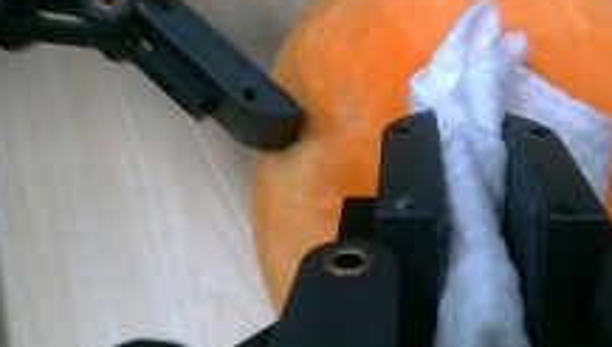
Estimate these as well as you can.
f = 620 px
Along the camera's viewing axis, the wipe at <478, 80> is 4.0 in out.
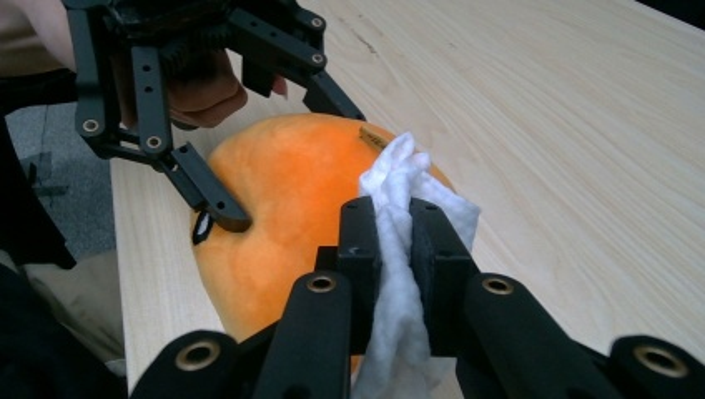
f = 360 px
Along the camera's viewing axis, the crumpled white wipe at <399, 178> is 4.2 in out.
